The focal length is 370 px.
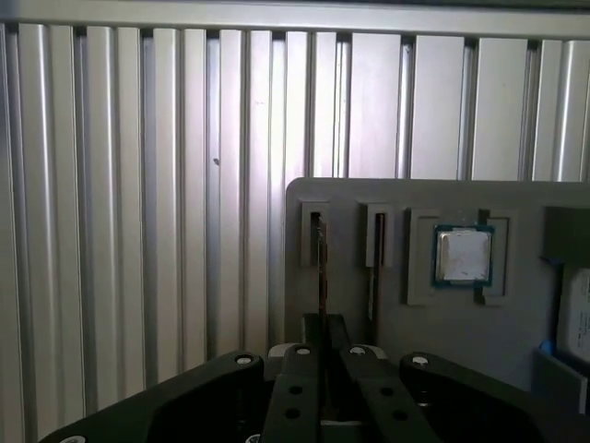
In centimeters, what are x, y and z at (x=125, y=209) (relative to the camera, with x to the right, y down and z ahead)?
(-10.6, -1.0, 22.6)

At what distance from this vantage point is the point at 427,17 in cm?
21.9

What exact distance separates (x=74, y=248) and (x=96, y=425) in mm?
182

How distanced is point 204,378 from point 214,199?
0.14 meters

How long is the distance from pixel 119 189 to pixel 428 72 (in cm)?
20.4

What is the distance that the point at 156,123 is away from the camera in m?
0.22

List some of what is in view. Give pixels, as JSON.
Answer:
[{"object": "ram", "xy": [320, 268]}]

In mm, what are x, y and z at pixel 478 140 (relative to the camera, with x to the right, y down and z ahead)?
(115, -53, 227)

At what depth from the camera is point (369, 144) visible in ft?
0.74

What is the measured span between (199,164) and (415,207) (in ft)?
0.44

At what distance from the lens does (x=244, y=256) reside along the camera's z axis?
23.1 cm

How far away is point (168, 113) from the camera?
221 millimetres

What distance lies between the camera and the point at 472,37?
222mm

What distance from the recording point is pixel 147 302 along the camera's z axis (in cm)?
23.3

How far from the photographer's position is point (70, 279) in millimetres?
230
